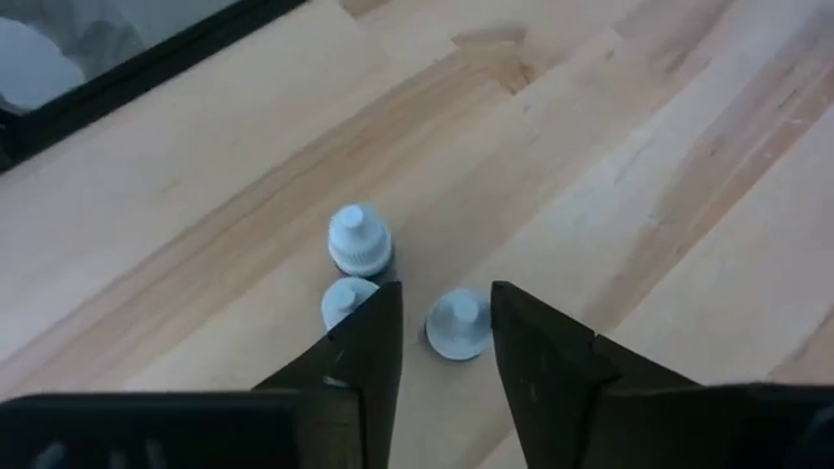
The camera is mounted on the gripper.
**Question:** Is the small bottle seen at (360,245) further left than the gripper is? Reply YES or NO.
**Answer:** YES

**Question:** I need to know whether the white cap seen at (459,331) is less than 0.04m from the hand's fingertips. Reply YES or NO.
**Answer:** YES

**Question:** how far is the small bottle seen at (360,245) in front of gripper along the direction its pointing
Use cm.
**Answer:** About 0.5cm along the axis.

